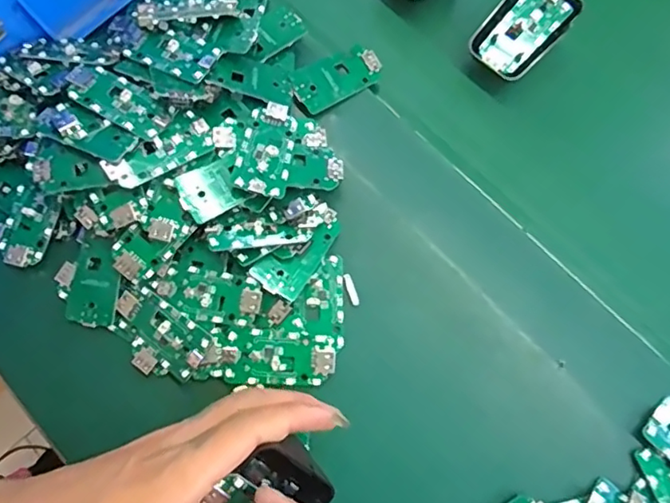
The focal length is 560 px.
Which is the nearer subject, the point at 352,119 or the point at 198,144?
the point at 198,144

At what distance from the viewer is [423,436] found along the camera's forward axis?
0.33m

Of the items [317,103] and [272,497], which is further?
[317,103]

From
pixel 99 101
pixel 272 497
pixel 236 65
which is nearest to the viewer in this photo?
pixel 272 497

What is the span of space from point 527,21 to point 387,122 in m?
0.11

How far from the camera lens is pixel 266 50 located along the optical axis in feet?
1.22

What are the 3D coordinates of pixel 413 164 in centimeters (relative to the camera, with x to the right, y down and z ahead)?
(5.3, -6.0, 38.6)

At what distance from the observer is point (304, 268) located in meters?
0.33

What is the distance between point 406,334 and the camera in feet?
1.14

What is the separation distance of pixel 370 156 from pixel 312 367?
146 millimetres

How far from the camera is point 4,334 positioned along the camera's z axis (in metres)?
0.33

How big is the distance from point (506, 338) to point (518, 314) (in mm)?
19

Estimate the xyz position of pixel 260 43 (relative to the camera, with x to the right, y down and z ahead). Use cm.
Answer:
(-5.0, -13.9, 36.8)

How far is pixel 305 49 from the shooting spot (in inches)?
14.84

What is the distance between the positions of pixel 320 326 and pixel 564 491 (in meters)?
0.16

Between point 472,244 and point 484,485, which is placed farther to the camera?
point 472,244

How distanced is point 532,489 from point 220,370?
0.19 metres

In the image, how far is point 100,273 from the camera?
336 millimetres

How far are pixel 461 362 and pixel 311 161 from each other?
15.2 cm

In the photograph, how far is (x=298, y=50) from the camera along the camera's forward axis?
0.38 m

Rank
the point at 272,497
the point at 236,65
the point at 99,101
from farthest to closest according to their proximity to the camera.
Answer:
the point at 236,65
the point at 99,101
the point at 272,497

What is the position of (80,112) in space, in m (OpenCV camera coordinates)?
(-0.150, -0.082, 0.320)

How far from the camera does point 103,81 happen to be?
326mm
